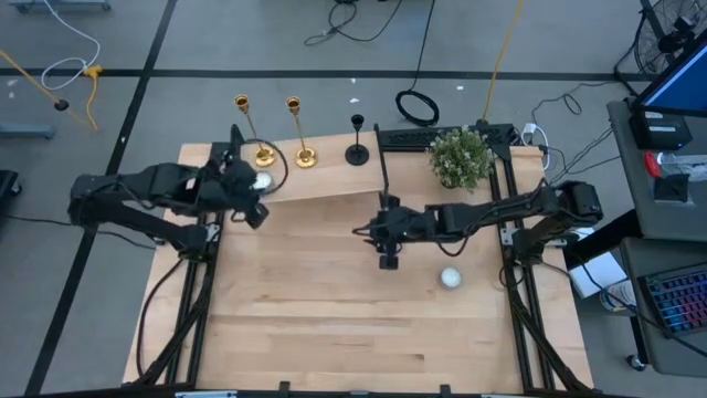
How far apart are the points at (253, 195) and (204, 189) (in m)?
0.15
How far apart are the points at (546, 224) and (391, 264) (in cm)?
36.2
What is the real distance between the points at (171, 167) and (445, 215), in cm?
53.5
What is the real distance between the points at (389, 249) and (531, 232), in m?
0.36
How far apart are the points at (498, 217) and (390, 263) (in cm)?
26.3
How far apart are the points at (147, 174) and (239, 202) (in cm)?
16.5
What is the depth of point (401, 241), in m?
0.81
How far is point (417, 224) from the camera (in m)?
0.71
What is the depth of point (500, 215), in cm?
69.4
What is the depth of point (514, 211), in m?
0.68
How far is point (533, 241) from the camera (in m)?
0.86
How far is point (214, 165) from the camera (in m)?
0.75
